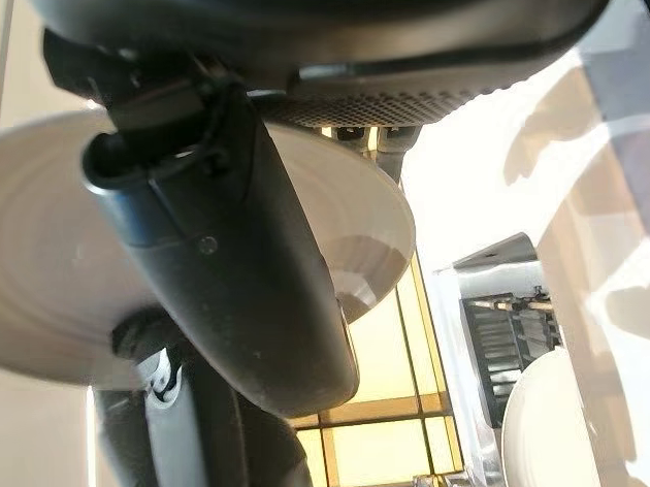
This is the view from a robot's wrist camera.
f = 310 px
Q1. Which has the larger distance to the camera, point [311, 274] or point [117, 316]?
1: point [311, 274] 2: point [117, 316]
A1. 2

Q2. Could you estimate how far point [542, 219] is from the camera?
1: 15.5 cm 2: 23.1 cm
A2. 2

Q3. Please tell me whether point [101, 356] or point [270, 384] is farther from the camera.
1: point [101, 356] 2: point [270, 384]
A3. 1

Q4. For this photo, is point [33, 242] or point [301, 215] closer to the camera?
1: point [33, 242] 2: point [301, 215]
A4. 2

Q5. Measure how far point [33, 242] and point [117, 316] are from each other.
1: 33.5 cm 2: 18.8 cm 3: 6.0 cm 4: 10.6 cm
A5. 3

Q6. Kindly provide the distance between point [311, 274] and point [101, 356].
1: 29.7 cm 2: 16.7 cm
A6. 2

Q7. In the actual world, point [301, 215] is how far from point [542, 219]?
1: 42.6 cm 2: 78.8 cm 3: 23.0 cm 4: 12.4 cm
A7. 3

